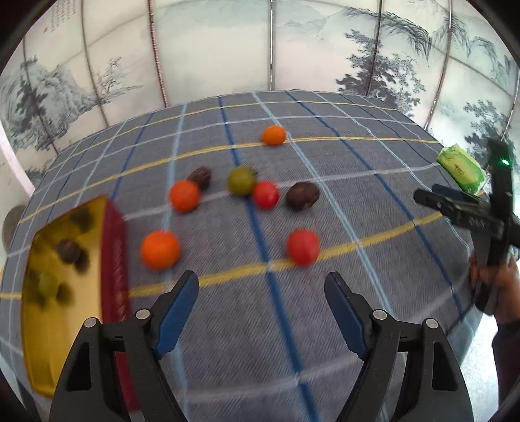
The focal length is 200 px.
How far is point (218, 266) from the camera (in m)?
0.19
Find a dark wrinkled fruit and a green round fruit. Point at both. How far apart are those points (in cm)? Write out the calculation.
Dark wrinkled fruit: pixel (302, 195), depth ~ 21.3 cm
Green round fruit: pixel (240, 179), depth ~ 22.4 cm
Offset in the image plane ~ 7.1 cm
Depth offset = 22.4 - 21.3 = 1.1 cm
Straight-line distance = sqrt(offset in the image plane**2 + depth offset**2) = sqrt(7.1**2 + 1.1**2) = 7.2 cm
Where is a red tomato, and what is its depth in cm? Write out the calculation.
Location: (302, 242)
Edges: (303, 229), (303, 266)
Apparent size = 266 - 229 = 37 px
Actual size ~ 3.4 cm
Distance = focal length * actual size / apparent size = 200 * 3.4 / 37 = 18.4 cm
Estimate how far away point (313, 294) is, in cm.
16.9
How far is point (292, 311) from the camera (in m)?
0.16
